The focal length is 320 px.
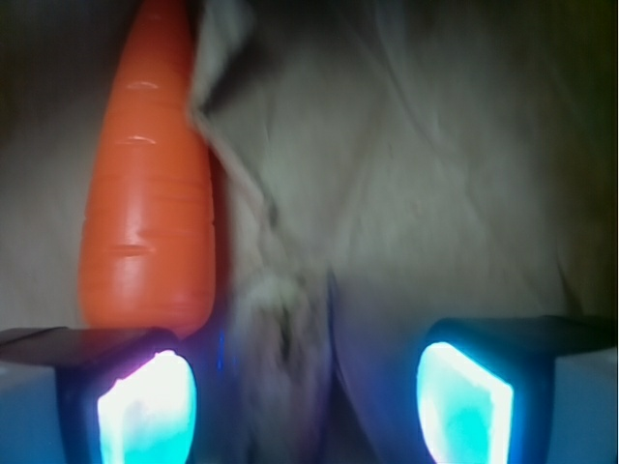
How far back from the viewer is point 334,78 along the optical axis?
0.273 feet

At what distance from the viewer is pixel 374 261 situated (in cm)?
8.0

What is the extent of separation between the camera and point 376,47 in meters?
0.084

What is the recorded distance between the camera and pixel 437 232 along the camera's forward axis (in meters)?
0.082

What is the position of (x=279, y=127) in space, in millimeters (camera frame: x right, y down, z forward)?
(-4, -28, 81)

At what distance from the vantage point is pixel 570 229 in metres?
0.081

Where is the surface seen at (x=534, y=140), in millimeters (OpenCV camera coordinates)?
(63, -25, 79)

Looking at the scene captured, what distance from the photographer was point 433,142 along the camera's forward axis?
84 millimetres

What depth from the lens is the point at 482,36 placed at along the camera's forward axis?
0.254ft

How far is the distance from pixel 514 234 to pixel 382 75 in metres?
0.055

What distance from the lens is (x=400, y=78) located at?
8.4 centimetres

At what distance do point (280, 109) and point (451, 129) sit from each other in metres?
0.045

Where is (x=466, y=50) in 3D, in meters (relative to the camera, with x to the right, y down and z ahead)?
(0.045, -0.049, 0.079)

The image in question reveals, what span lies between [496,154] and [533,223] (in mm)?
21

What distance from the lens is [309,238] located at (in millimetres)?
79

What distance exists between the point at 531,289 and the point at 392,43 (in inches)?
3.00

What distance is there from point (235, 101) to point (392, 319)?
66mm
